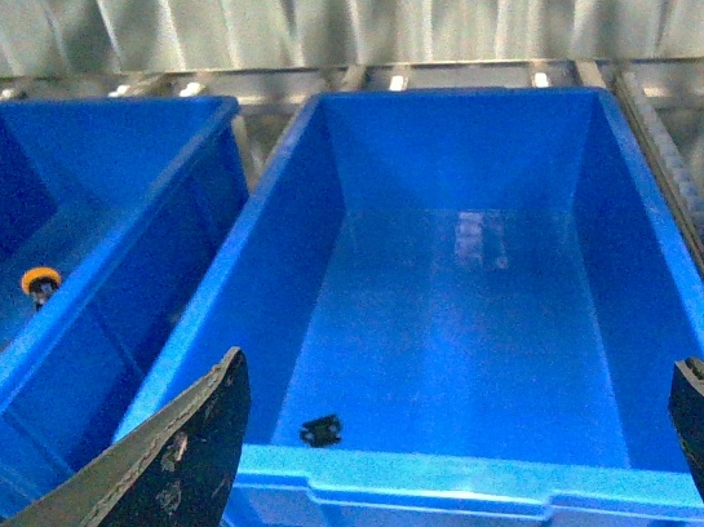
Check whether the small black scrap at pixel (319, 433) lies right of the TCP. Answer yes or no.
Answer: No
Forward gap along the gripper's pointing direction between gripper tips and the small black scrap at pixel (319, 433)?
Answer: 0.245 meters
